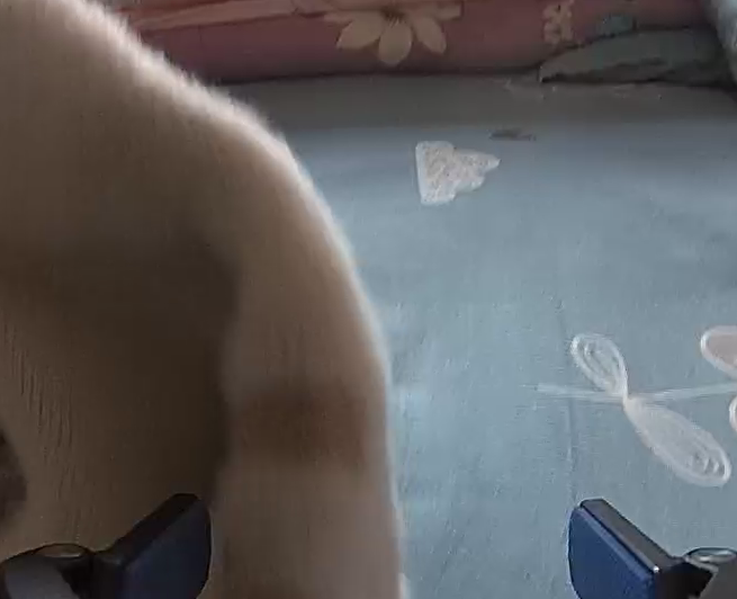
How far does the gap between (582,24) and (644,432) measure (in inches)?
27.93

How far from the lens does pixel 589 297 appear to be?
49.9 cm

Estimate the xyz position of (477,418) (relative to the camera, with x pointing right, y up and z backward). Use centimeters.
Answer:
(5.3, -5.7, -40.2)

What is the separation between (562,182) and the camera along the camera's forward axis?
2.170ft

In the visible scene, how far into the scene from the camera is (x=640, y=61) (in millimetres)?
933

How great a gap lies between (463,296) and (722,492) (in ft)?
0.69

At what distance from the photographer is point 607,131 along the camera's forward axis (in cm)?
77.0

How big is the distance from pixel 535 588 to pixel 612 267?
280 millimetres

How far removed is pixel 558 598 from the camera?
300 millimetres

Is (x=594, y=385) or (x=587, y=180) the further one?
(x=587, y=180)

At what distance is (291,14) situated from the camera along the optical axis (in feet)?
3.18

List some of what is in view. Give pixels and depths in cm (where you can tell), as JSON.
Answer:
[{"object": "fluffy cream-white sweater", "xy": [60, 269]}, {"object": "blue flower-print bed sheet", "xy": [647, 243], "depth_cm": 55.7}]

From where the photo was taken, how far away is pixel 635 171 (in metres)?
0.68

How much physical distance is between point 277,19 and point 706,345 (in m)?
0.70

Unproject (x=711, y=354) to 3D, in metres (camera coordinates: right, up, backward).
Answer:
(0.189, -0.030, -0.438)

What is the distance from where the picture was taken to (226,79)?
3.237 ft
